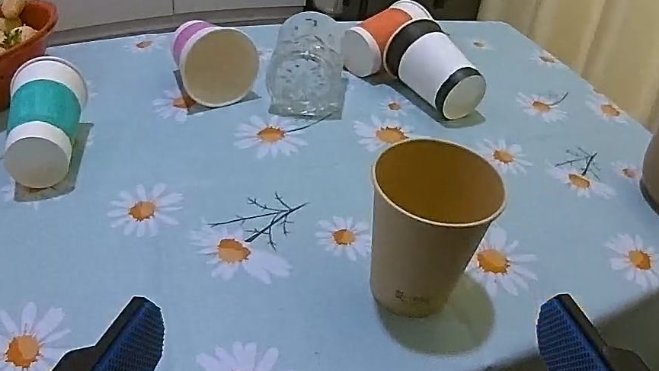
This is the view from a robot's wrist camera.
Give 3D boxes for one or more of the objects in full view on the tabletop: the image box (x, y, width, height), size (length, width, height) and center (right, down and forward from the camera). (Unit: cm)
1. brown paper cup: [370, 139, 135, 178]; [6.8, 6.7, 8.6]; [5.4, 3.0, 26.2] cm

